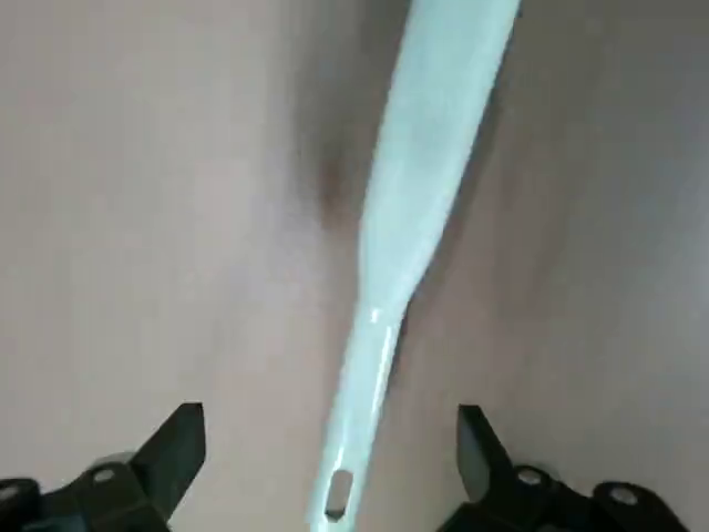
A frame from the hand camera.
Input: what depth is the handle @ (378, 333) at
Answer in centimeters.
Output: Maybe 21.1 cm.
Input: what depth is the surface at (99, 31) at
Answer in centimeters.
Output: Maybe 21.7 cm.
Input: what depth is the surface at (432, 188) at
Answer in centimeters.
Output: Maybe 19.2 cm.
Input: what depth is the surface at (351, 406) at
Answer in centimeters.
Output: Maybe 20.8 cm.
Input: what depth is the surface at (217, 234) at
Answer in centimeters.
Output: Maybe 25.4 cm.
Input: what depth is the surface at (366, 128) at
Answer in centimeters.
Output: Maybe 22.6 cm.
